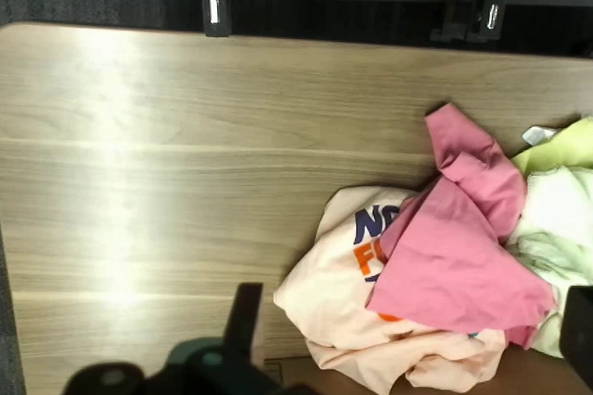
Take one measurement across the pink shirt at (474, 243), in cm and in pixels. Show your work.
Real size: about 19.4 cm
Edge pixels: (451, 329), (501, 150)
Size in pixels = sqrt((501 - 451)^2 + (329 - 150)^2) = 186 px
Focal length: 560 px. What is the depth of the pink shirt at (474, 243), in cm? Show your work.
Distance from the camera = focal length * real size / size in pixels = 560 * 19.4 / 186 = 58.4 cm
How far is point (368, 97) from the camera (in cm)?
56.1
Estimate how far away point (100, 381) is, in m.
0.104
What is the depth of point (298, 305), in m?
0.599
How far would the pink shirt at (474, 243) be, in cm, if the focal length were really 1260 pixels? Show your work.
Distance from the camera = focal length * real size / size in pixels = 1260 * 19.4 / 186 = 131.4 cm
